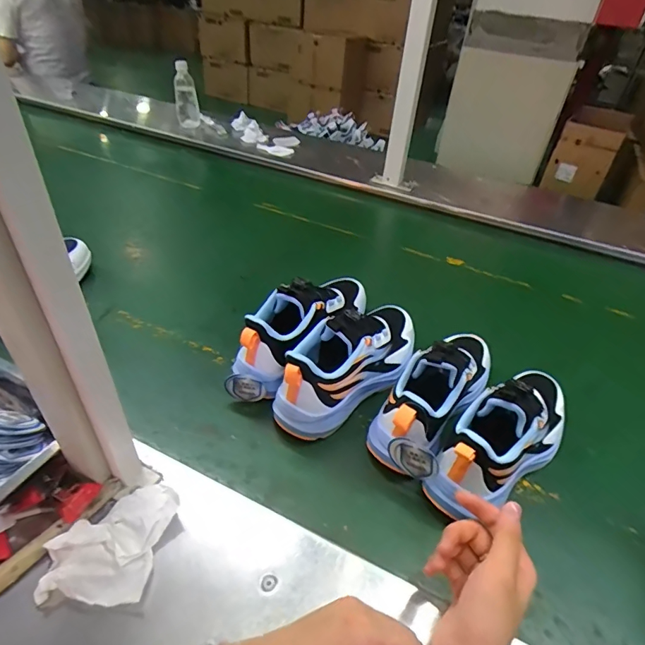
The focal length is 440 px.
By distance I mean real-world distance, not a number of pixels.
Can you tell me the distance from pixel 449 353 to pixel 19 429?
452 millimetres

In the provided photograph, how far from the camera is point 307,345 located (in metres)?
0.533

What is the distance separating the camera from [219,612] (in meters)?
0.365

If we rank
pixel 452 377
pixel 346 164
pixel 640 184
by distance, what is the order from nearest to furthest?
1. pixel 452 377
2. pixel 346 164
3. pixel 640 184

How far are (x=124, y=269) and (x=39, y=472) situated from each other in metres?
0.482

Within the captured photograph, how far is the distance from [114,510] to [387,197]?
88.8 cm

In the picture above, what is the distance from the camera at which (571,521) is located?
18.83 inches

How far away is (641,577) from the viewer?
43.6cm

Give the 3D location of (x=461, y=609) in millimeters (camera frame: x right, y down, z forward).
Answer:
(95, 197, 302)

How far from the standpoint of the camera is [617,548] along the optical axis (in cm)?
45.9

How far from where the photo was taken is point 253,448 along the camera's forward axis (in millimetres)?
523

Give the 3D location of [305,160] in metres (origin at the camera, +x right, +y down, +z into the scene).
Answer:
(-0.042, -0.414, 1.126)

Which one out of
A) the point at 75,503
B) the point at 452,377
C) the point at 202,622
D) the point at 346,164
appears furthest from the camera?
the point at 346,164

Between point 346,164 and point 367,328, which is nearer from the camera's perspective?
point 367,328

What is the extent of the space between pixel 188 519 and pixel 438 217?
847mm

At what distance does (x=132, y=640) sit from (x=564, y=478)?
0.471 metres

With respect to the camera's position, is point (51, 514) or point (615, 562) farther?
point (615, 562)

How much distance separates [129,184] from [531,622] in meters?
1.121

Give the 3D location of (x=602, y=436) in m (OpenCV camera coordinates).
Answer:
(0.365, 0.149, 0.576)

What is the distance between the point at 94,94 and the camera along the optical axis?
1.738 meters

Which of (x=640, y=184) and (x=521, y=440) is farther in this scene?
(x=640, y=184)

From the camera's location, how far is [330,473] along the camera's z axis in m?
0.500

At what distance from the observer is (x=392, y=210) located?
105.0cm
